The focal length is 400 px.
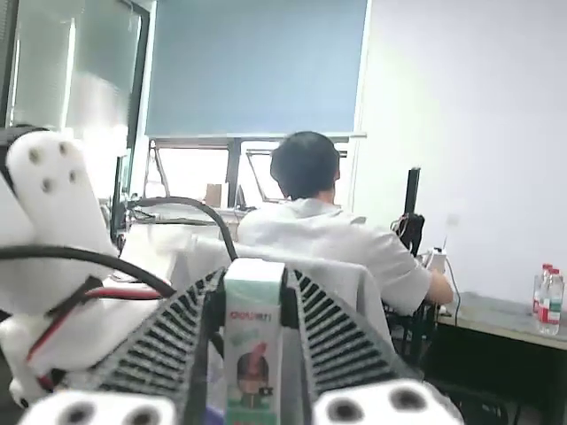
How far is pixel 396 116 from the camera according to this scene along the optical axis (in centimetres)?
202.6

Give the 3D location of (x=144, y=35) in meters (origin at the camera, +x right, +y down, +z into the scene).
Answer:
(-0.999, -1.302, 3.024)

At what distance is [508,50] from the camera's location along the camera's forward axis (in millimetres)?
1771

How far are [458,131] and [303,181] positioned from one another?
1210 millimetres

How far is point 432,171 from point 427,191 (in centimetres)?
10.0

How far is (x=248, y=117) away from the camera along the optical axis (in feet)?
8.328

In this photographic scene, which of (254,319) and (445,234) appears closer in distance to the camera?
(254,319)

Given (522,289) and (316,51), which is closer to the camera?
(522,289)

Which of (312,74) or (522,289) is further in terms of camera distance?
(312,74)

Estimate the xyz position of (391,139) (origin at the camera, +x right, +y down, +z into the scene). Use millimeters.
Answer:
(574, -355, 2042)

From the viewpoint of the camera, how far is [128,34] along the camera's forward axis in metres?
2.947

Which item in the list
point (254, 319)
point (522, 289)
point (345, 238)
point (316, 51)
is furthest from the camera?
point (316, 51)

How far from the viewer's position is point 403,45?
2.006 m

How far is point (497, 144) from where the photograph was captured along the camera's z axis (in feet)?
5.850

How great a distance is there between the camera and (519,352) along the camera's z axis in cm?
134.1

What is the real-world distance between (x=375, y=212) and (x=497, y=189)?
0.568 meters

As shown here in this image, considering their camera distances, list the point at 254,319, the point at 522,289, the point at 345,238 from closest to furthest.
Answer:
the point at 254,319
the point at 345,238
the point at 522,289

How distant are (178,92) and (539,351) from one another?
8.337 feet

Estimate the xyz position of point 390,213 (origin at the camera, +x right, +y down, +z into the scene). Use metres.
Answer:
(0.569, 0.023, 2.037)

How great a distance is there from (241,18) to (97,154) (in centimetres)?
139.8

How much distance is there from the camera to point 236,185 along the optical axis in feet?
8.472

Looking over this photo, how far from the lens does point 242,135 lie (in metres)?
2.539

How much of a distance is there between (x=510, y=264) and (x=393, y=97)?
94.8 cm
